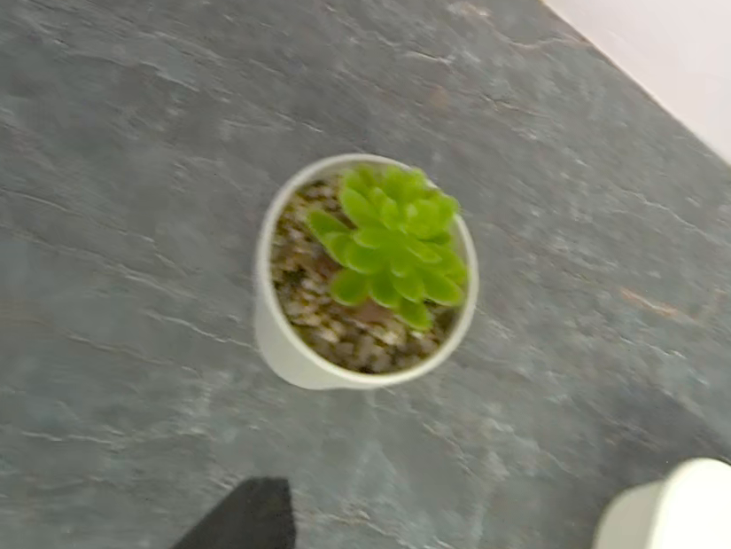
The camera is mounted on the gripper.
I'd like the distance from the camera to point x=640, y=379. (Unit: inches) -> Roughly 15.3 in
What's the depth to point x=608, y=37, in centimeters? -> Roughly 49.3 cm
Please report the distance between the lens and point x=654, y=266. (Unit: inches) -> Roughly 16.7 in
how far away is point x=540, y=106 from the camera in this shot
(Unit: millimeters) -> Roughly 435 mm
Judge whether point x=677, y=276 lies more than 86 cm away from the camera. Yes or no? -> No
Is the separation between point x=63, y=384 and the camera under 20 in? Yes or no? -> Yes
